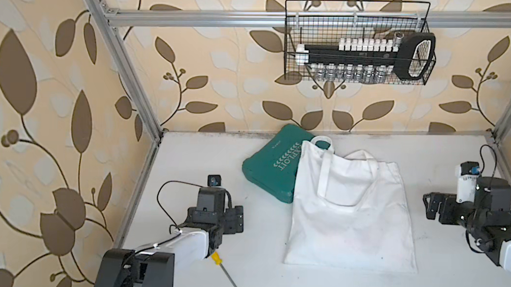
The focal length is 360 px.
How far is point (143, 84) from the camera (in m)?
1.119
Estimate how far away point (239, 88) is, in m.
1.127
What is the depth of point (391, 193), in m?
1.057
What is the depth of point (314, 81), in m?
1.112
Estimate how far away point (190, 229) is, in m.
0.673
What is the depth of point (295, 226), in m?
0.965
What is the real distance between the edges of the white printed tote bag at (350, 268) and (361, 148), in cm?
40.3
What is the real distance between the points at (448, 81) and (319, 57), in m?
0.474
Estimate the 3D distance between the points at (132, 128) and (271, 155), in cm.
45.4
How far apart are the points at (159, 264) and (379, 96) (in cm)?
87.4
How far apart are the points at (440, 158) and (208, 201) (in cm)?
75.8
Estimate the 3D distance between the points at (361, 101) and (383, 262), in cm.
52.4
